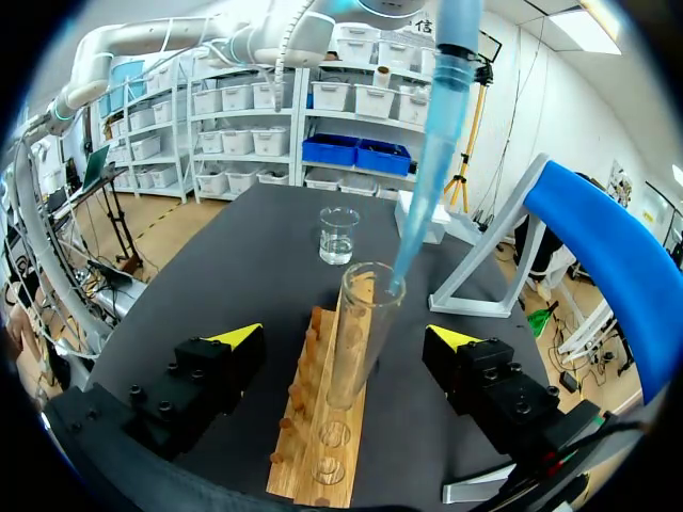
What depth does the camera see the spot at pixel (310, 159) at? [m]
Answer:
1.67 meters
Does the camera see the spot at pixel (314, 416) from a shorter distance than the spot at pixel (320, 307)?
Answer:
yes
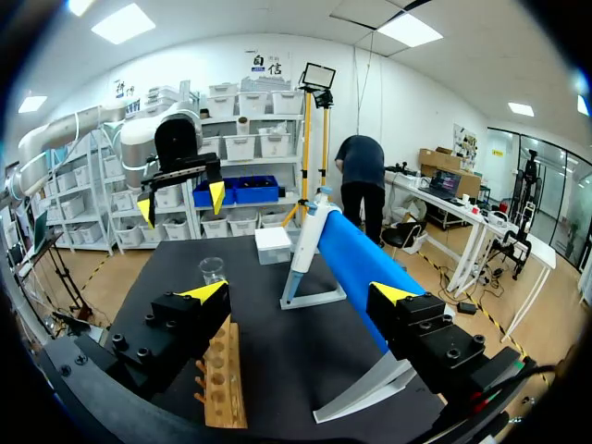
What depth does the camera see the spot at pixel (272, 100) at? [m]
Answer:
1.66 meters
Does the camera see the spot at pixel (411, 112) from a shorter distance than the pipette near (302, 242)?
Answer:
no
